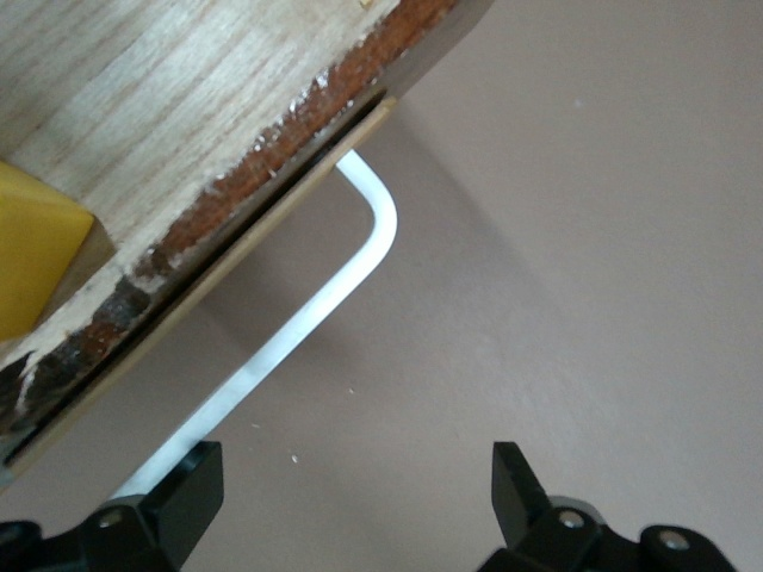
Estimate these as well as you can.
- fingertips to the yellow block at (x=43, y=225): Left 10.0 centimetres, then up 8.5 centimetres, then back 0.9 centimetres.
